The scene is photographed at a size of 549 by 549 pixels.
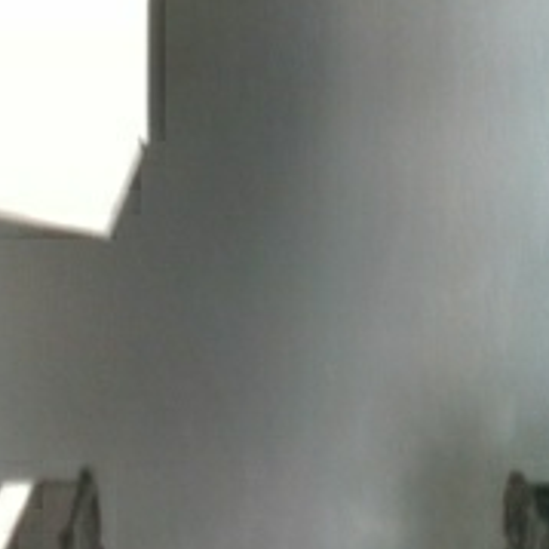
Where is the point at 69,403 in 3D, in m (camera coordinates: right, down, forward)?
(-0.064, 0.023, 0.152)

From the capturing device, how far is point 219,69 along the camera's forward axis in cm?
13.3

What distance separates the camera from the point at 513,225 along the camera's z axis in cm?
14.8

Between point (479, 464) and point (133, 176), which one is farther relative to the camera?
point (479, 464)

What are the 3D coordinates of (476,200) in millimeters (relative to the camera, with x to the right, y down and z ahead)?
(60, -12, 146)

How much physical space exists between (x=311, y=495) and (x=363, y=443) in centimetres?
2.0

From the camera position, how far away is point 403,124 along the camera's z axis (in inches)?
5.48

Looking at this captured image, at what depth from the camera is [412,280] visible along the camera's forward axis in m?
0.150

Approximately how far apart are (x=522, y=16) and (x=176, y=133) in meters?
0.098

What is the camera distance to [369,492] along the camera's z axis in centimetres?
16.6

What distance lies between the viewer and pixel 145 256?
14.3 centimetres

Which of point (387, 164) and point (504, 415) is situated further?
point (504, 415)

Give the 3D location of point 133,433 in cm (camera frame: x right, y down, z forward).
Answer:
(-4.5, 2.9, 15.5)

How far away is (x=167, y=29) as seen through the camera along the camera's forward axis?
0.425 feet

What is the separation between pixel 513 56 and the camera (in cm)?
13.7

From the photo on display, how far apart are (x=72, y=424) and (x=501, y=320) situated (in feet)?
0.450

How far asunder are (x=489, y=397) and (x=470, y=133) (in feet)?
0.169

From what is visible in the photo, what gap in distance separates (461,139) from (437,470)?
0.211ft

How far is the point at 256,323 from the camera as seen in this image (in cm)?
15.0

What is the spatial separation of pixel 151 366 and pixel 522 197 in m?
0.116
